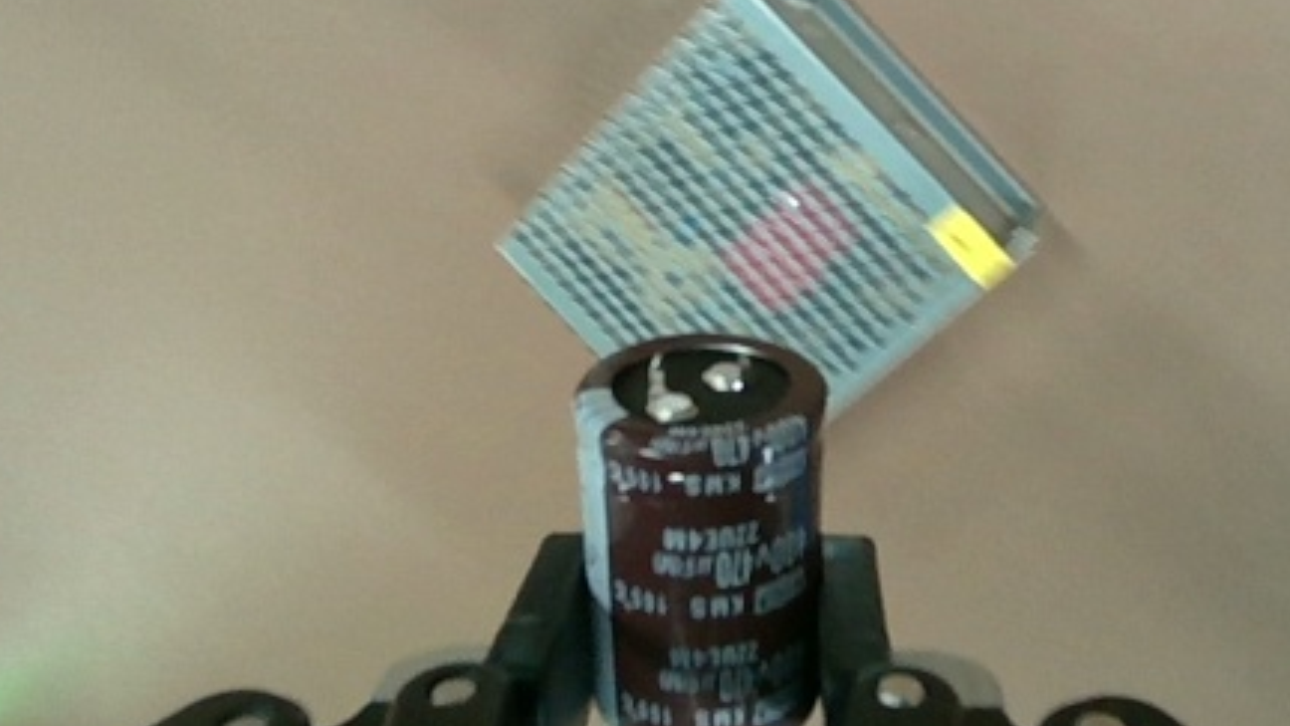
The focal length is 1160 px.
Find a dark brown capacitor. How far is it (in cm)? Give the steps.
Location: (703, 521)
Edges: (586, 552), (819, 552)
Span in pixels = 819 - 586 = 233 px
Real span ≈ 2.8 cm
Distance = focal length · real span / span in pixels = 1160 · 2.8 / 233 = 13.9 cm
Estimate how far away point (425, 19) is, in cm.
36.2
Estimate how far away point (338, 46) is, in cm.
37.4
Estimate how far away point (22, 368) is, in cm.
46.4
